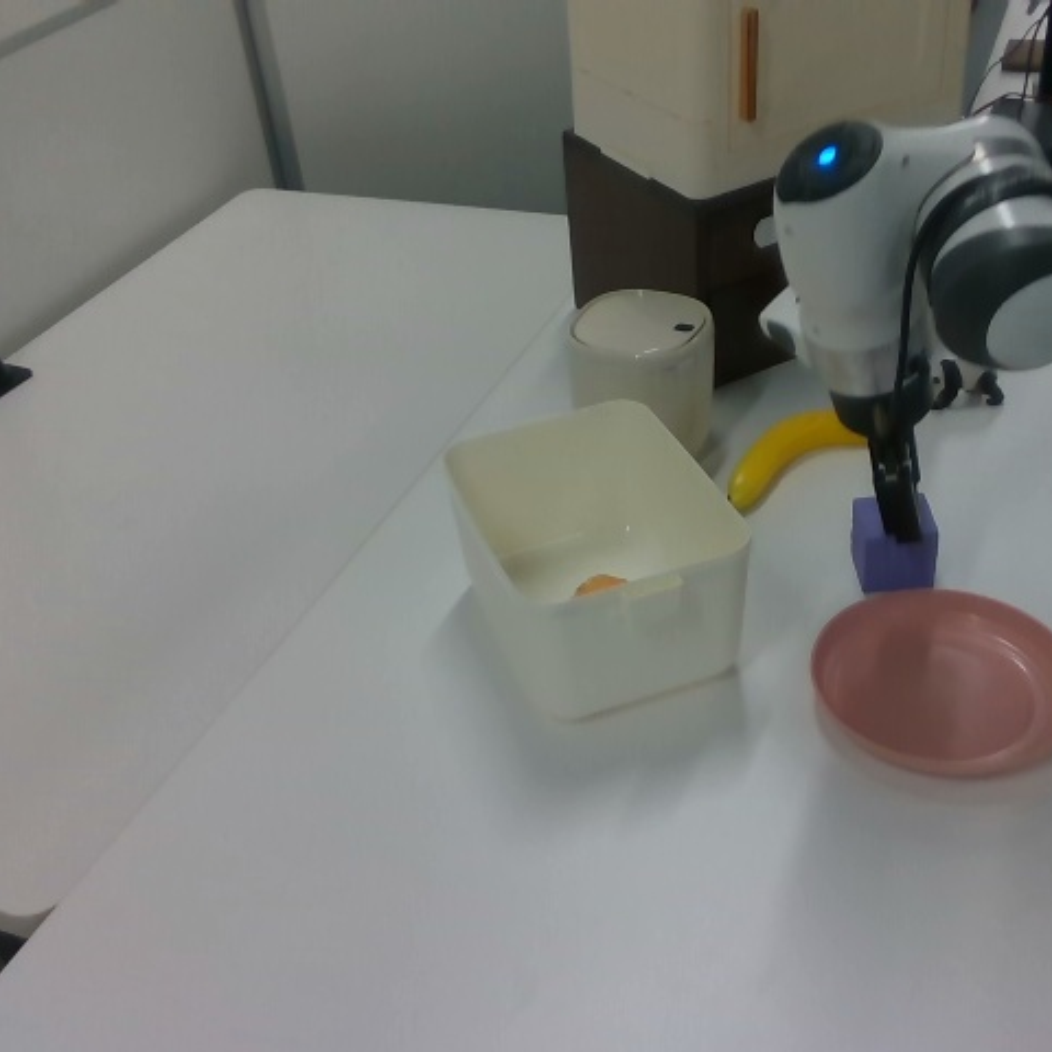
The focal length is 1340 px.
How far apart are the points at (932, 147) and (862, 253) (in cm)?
7.6
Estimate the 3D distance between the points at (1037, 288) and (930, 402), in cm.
21.4
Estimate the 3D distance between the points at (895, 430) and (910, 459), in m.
0.044
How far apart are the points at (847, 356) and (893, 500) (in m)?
0.133
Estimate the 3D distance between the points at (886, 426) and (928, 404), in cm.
3.5
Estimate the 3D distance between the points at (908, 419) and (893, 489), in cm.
5.2
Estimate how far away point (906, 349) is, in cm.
90.9
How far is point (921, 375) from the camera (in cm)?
95.0
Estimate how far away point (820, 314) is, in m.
0.893
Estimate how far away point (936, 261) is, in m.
0.819
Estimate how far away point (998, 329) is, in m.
0.784
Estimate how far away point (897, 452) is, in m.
0.988
